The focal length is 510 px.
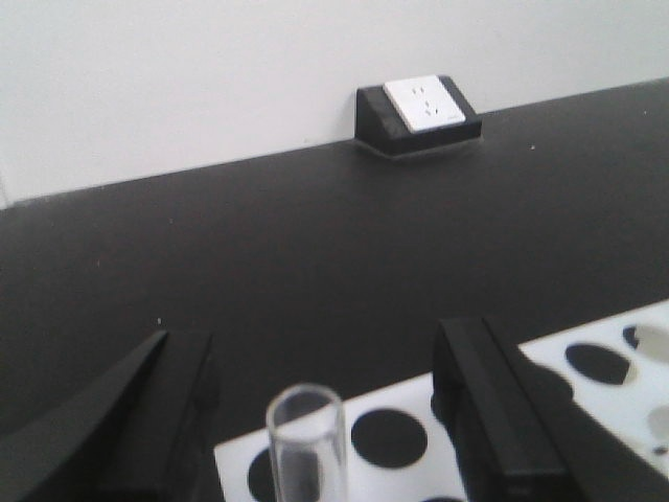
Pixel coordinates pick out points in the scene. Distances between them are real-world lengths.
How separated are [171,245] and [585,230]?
37.1 cm

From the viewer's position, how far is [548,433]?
8.5cm

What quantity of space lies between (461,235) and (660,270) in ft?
0.503

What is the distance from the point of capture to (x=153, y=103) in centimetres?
57.0

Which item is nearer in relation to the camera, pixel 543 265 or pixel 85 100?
pixel 543 265

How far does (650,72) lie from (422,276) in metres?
0.822

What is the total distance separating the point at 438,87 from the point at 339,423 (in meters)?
0.653

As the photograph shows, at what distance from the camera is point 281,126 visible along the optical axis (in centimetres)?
65.4

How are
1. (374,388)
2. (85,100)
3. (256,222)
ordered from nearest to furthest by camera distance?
1. (374,388)
2. (256,222)
3. (85,100)

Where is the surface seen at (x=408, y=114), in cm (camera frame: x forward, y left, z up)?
(65.3, -10.8, 14.4)

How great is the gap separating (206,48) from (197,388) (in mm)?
536

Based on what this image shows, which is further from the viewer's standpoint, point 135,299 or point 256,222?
point 256,222

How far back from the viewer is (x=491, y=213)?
0.501m

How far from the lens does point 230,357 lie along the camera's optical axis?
32.9cm

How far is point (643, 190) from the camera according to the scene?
0.541 metres

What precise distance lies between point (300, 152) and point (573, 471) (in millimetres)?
613

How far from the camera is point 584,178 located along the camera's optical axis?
0.572m

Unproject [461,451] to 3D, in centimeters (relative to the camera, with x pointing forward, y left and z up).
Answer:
(9.8, -2.6, -4.2)

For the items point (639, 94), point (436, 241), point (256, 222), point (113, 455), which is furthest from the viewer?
point (639, 94)

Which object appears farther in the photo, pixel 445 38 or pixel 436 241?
pixel 445 38

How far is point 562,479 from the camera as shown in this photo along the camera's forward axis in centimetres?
7.4

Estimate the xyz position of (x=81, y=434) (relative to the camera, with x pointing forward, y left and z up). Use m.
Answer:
(0.077, 0.036, -0.031)

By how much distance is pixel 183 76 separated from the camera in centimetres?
57.3
